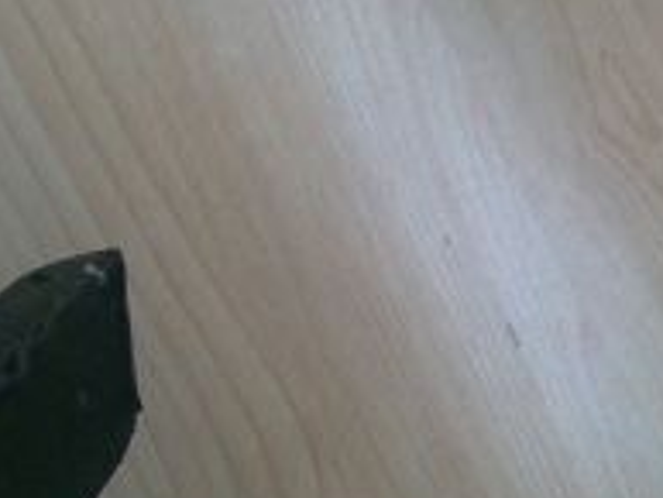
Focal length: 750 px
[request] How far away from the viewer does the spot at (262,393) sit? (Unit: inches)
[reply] Estimated at 9.4 inches.
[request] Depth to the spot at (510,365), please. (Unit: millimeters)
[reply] Somewhere near 243 millimeters.
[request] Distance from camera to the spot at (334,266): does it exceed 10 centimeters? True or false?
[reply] True.
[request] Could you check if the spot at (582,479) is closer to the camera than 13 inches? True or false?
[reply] True.
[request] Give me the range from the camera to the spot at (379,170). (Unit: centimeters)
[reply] It's 24.0 centimeters away.
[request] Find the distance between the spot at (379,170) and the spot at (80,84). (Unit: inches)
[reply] Around 3.8 inches, point to point.
